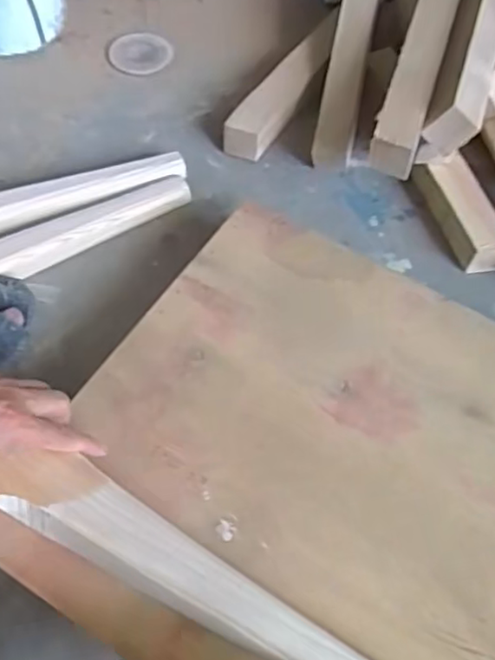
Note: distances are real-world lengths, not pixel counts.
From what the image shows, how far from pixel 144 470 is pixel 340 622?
0.208m

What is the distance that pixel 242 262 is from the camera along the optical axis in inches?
25.60

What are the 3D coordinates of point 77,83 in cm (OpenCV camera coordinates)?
(-24.3, -34.1, 92.6)

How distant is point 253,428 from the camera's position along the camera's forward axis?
54.6cm

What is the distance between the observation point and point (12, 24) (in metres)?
0.908

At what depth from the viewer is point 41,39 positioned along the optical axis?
0.933m

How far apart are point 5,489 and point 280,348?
283mm

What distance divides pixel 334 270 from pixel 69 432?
0.319m

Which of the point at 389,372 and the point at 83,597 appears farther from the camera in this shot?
the point at 389,372

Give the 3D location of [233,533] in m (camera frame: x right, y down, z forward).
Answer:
(-0.012, 0.173, 0.491)

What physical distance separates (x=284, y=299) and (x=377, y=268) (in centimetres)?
10.2

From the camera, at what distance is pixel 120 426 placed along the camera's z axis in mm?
539

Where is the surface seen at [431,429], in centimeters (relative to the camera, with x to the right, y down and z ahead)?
(16.6, 9.2, 54.4)

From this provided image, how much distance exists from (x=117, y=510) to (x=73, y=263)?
365mm

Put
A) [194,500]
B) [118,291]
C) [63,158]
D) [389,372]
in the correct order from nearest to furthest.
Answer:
1. [194,500]
2. [389,372]
3. [118,291]
4. [63,158]

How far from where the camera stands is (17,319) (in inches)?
25.13

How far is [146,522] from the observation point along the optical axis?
448mm

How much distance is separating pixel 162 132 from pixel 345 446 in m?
0.522

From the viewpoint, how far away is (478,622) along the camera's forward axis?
0.456m

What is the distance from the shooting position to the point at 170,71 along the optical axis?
92.3 cm

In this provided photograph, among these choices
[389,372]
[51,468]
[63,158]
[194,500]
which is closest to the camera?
[51,468]

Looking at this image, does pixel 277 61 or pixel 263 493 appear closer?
pixel 263 493
